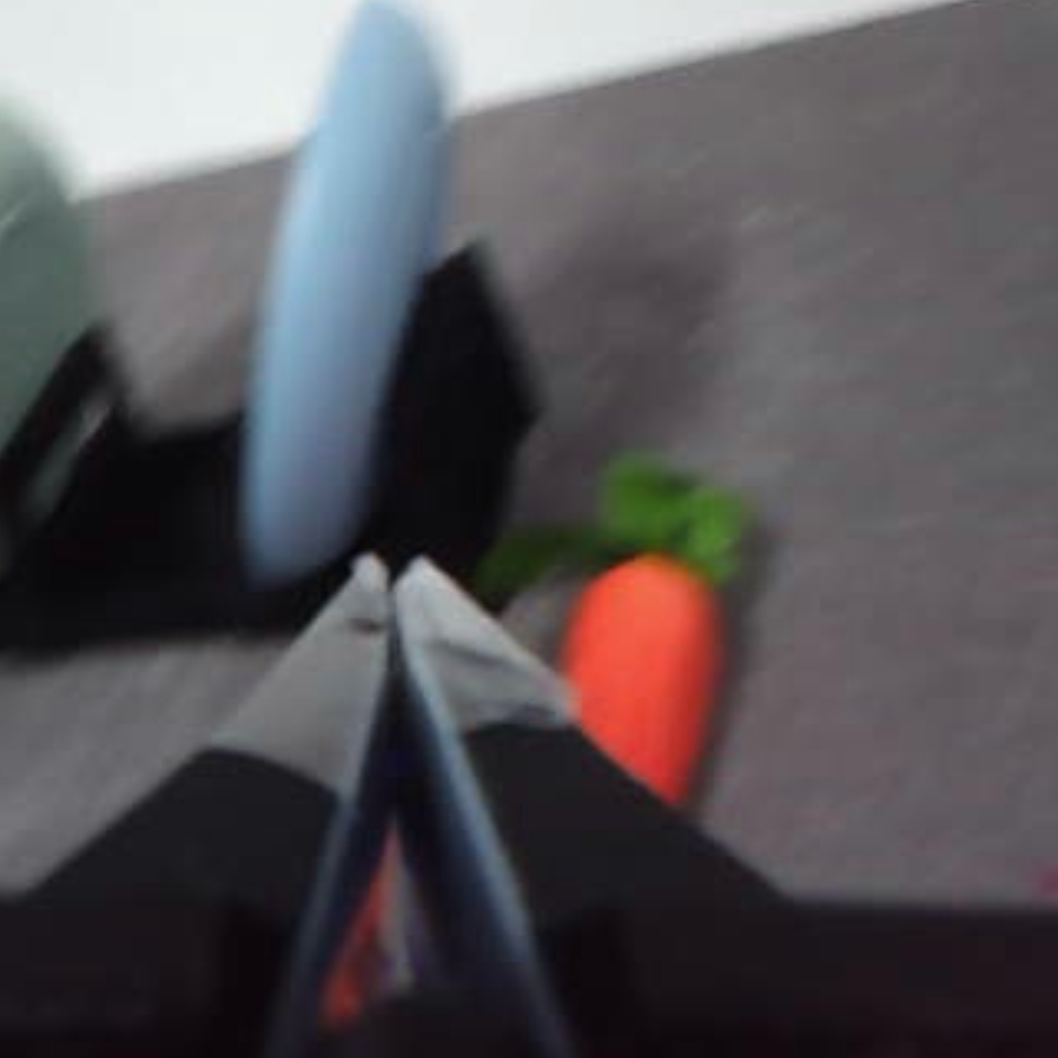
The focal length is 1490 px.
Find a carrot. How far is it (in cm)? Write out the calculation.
Position in the image: (646, 626)
Endpoints: (564, 653), (715, 689)
Size in the image = sqrt((715 - 564)^2 + (689 - 653)^2) = 155 px
Actual size: about 4.2 cm
Distance = focal length * actual size / size in the image = 1490 * 4.2 / 155 = 40.4 cm
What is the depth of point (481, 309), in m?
0.521
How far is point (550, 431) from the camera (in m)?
0.556
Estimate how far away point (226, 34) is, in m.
0.852
